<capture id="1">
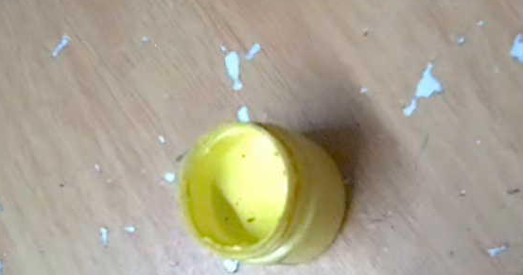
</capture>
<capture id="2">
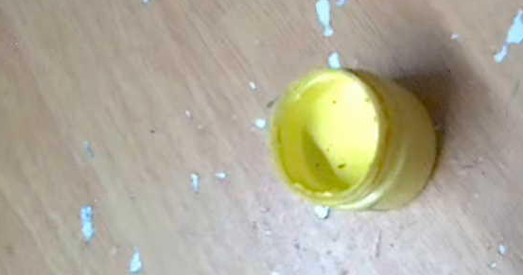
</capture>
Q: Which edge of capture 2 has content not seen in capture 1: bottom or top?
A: bottom
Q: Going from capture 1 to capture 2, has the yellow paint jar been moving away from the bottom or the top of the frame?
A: the bottom
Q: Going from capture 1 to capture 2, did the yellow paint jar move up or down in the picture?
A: up
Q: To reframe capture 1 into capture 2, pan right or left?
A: left
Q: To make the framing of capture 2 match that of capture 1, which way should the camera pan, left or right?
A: right
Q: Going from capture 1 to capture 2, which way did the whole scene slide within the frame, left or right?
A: right
